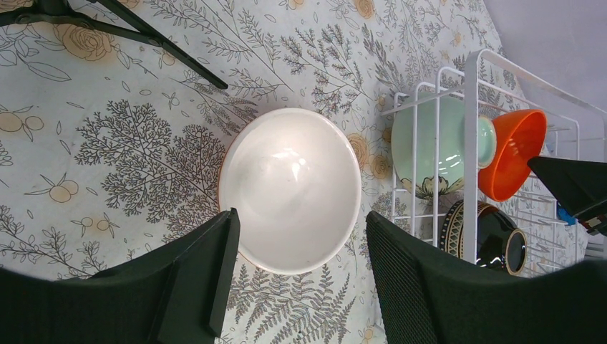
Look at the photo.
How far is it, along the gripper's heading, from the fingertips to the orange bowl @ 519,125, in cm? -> approx. 16.6cm
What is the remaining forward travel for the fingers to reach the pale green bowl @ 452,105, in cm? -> approx. 15.5cm
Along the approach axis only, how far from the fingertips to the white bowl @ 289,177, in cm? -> approx. 9.0cm
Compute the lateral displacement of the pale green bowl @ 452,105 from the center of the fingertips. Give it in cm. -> 14.1cm right
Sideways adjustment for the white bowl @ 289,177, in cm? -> 1.1cm left
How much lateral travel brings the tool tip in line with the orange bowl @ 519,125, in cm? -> 22.9cm right
